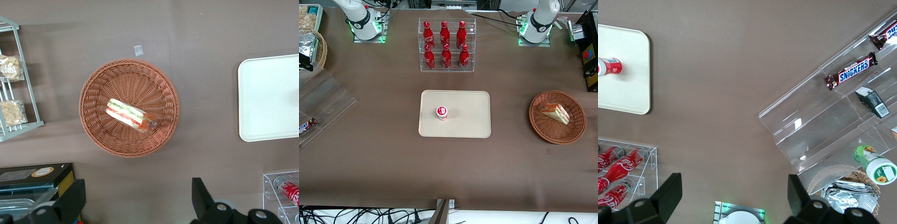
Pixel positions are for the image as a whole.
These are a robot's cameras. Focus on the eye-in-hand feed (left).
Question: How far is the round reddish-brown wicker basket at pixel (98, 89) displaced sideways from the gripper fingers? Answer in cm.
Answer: Left 14.7 cm.

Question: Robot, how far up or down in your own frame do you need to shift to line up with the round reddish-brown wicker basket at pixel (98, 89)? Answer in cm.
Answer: Up 6.5 cm.

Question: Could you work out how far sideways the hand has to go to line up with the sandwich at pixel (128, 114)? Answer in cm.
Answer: Left 4.6 cm.

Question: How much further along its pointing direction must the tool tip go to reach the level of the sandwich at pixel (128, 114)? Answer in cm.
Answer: Roughly 33.1 cm.

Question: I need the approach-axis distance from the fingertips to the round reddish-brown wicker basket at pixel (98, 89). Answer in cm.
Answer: Roughly 41.0 cm.

